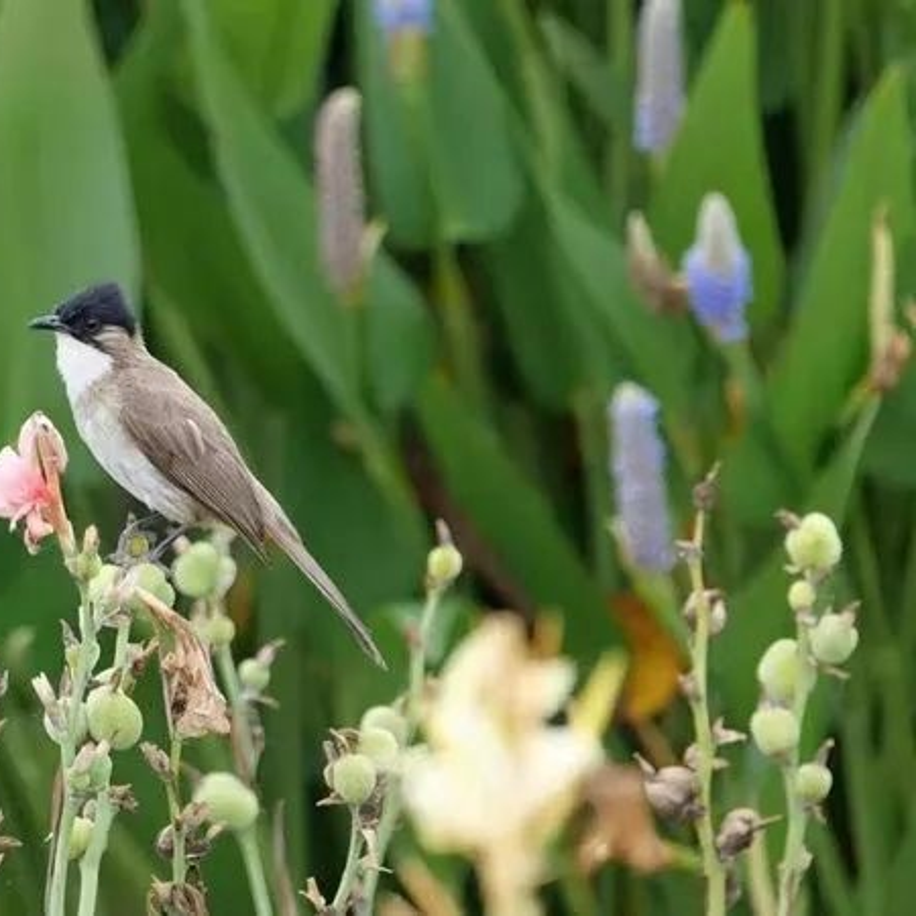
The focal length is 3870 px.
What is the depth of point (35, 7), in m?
2.002
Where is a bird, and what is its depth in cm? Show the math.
Position in the image: (167, 438)
Edge pixels: (53, 312), (383, 666)
Size in pixels = √((383 − 53)² + (666 − 312)²) = 484 px
Physical size ≈ 18.5 cm
Distance from the camera = focal length × physical size / size in pixels = 3870 × 18.5 / 484 = 147.9 cm
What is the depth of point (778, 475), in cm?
197.2
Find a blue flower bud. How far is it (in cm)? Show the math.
Position in the image: (640, 479)
Edge pixels: (627, 383), (652, 570)
Size in pixels = √((652 − 627)² + (570 − 383)²) = 189 px
Physical size ≈ 8.5 cm
Distance from the camera = focal length × physical size / size in pixels = 3870 × 8.5 / 189 = 174.0 cm
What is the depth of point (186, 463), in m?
1.456
